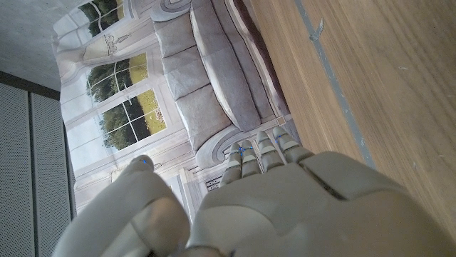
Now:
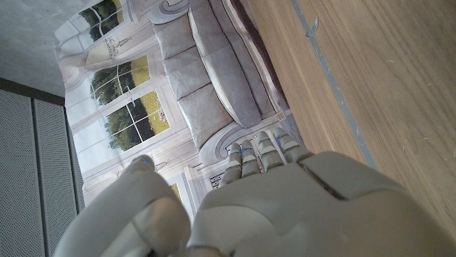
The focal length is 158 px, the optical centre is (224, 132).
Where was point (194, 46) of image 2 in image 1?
[194, 46]
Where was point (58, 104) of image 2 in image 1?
[56, 99]
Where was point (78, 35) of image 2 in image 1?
[77, 29]
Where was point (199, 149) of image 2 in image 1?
[195, 151]
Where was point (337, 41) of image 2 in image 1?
[343, 44]
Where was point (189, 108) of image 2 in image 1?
[186, 109]
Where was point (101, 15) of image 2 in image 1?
[101, 10]
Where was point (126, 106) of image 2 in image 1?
[122, 103]
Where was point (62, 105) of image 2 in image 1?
[58, 100]
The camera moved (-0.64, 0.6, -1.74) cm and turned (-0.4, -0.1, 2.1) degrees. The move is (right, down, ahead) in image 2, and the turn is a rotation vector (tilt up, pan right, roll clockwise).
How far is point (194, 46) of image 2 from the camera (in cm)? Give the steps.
In image 1: (194, 46)
Lens distortion: small, but non-square pixels can throw off triangulation
Depth by eye ~ 66.9 cm
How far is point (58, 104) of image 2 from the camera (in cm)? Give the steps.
In image 1: (56, 99)
Lens distortion: small
Corrected for the turn = (56, 99) rotated by (0.4, 0.1, -2.1) degrees = (55, 104)
Parallax in x = 55 - 58 = -3 px, too small to triangulate
Depth by eye ~ 131.4 cm
